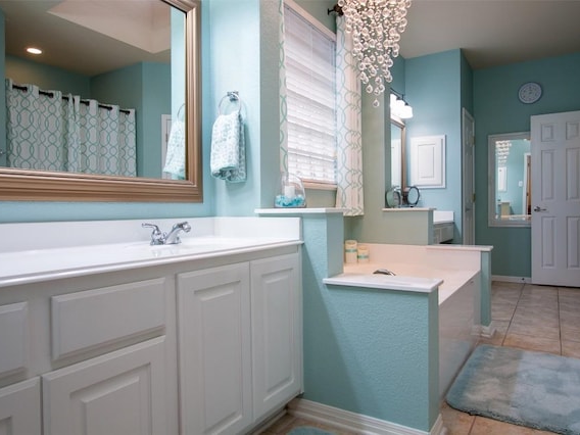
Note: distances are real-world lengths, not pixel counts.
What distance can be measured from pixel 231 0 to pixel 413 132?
3.19 m

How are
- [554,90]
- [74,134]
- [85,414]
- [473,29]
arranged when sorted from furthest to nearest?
1. [554,90]
2. [473,29]
3. [74,134]
4. [85,414]

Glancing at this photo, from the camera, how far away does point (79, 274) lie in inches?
39.9

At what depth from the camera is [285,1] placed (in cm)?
250

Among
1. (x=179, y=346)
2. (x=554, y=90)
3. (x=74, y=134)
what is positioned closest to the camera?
(x=179, y=346)

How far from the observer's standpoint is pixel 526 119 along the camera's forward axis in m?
5.09

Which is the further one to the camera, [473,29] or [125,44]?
[473,29]

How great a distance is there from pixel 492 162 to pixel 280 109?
4.07 metres

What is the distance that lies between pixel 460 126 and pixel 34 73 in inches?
167

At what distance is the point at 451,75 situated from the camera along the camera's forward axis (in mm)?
4651

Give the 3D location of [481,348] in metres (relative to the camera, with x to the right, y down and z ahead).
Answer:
(1.30, 0.89, 2.71)

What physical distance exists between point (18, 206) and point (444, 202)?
13.8 feet

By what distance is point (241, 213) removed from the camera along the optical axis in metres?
2.12

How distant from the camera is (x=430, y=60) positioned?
475cm

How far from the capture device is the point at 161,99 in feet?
6.49

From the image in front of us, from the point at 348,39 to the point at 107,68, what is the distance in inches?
75.4

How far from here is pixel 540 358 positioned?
2490 mm

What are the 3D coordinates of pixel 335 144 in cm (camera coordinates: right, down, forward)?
(35, -56, 306)

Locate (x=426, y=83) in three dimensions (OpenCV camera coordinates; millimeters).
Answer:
(1629, -1604, 4772)

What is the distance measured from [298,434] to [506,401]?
1055mm

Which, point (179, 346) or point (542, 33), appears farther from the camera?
point (542, 33)

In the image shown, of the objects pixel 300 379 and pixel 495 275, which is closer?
pixel 300 379

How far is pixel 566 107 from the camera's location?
484 centimetres
